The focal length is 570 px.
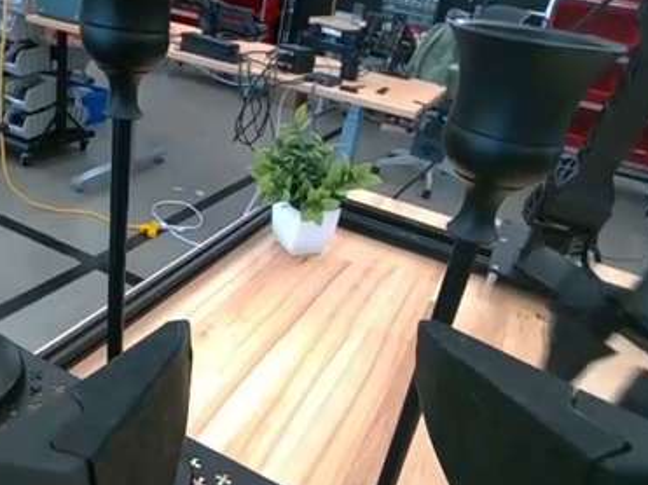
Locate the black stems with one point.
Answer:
(116, 194)

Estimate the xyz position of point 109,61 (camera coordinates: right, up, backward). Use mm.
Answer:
(-58, 49, -146)

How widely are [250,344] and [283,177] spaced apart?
0.230 metres

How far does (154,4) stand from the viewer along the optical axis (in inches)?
5.65

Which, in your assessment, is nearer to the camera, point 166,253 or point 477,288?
point 477,288

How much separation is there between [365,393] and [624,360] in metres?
0.338

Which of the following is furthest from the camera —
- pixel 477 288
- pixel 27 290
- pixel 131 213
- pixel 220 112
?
pixel 220 112

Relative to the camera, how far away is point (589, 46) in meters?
0.113

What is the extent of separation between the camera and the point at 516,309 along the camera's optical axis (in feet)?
2.434

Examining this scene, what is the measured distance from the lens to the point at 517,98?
0.115 m

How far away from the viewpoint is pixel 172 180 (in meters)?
3.047

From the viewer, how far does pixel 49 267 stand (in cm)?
206.7

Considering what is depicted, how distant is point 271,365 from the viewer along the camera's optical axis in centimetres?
53.9

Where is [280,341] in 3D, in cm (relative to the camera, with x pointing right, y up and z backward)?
(-4.6, -10.1, -57.7)

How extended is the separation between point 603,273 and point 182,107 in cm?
388.9

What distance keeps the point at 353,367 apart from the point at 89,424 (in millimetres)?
516

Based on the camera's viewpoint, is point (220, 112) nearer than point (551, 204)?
No

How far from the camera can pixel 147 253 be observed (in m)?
2.317
